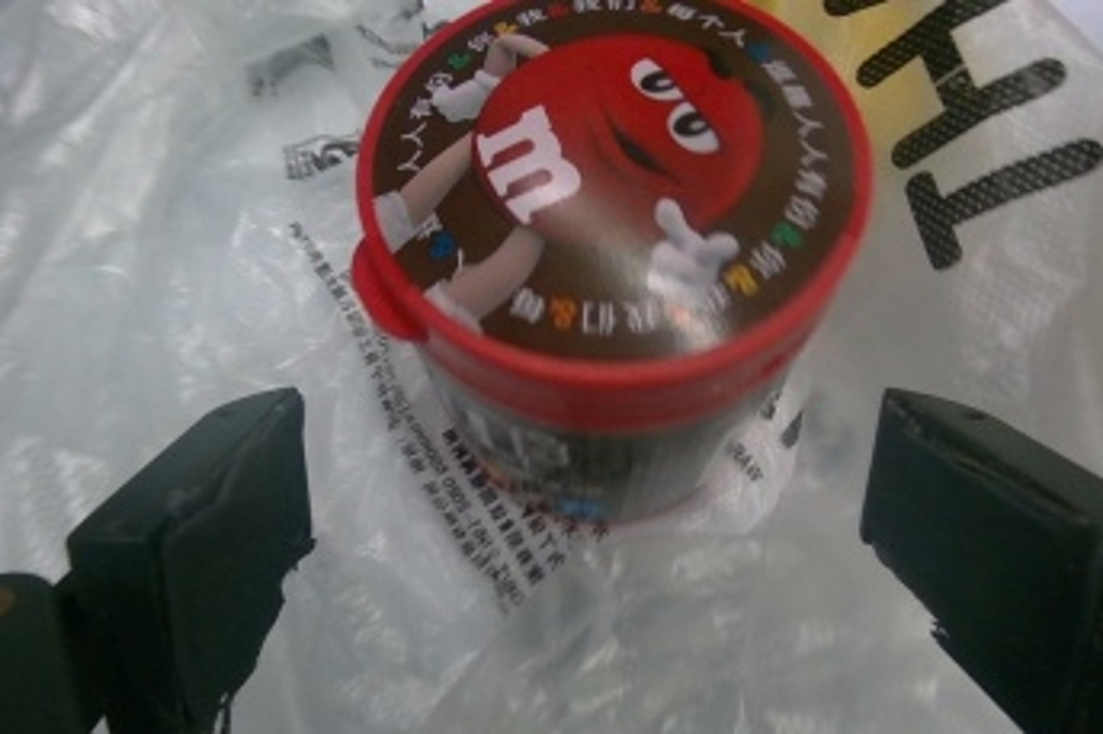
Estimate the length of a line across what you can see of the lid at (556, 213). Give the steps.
Physical size ~ 5.9 cm
Edges: (363, 213), (864, 213)
Size in pixels = 864 - 363 = 501 px
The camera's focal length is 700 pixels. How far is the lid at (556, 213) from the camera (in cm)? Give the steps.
Depth = focal length * physical size / size in pixels = 700 * 5.9 / 501 = 8.2 cm
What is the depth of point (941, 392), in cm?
11.8
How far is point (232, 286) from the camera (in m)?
0.155
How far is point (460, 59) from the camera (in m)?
0.093
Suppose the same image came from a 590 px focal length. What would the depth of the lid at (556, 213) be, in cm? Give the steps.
Depth = focal length * physical size / size in pixels = 590 * 5.9 / 501 = 6.9 cm
